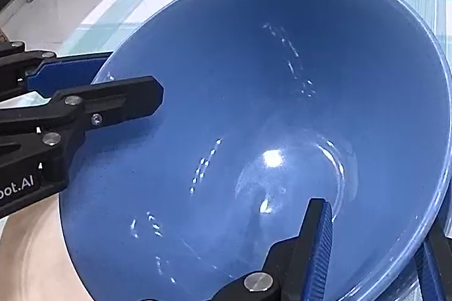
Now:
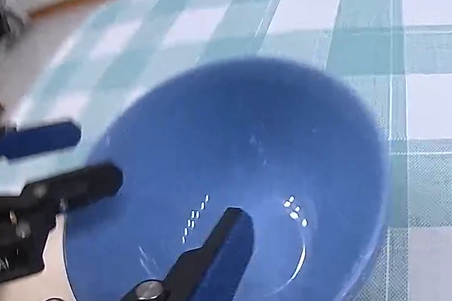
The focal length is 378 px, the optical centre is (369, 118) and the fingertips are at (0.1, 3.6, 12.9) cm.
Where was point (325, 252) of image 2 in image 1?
[367, 218]
